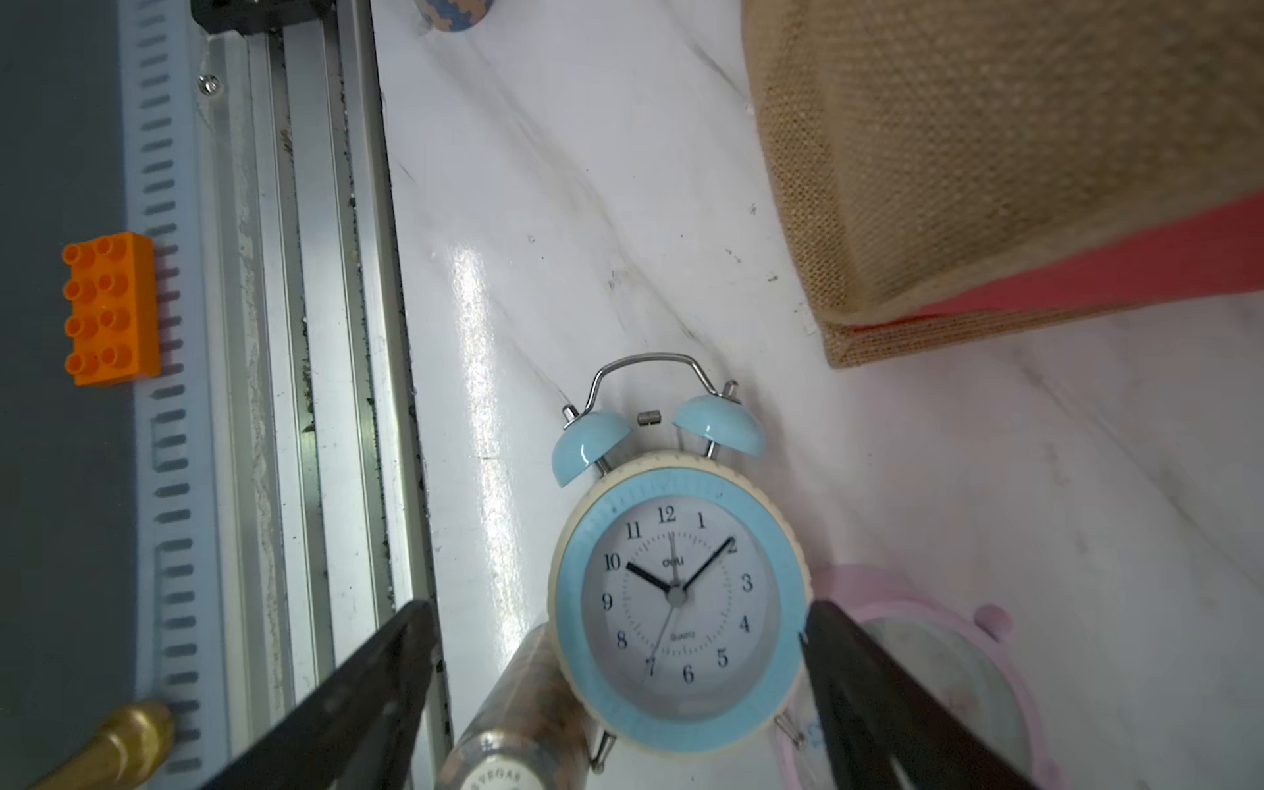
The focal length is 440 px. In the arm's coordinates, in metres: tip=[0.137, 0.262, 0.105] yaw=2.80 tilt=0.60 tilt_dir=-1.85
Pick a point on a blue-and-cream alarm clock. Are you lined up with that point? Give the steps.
Blue-and-cream alarm clock: at (678, 577)
Spot straight below the gripper: (627, 566)
Error right in the image: about 0.017 m
Error up in the image: about -0.003 m
Image right, in the arm's axes = (cos(yaw), sin(yaw)) = (cos(2.80), sin(2.80)) = (-0.942, 0.335)
Image up, in the arm's axes = (-sin(yaw), cos(yaw)) = (-0.335, -0.942)
Move = error right * image right + error up * image up = 0.017 * (-0.942, 0.335) + (-0.003) * (-0.335, -0.942) = (-0.015, 0.009) m
New position = tip + move = (0.137, 0.262) + (-0.015, 0.009) = (0.122, 0.271) m
Length of the move = sqrt((-0.015)^2 + 0.009^2) = 0.017 m
Lined up (within 0.02 m)? 0.017 < 0.02, so yes
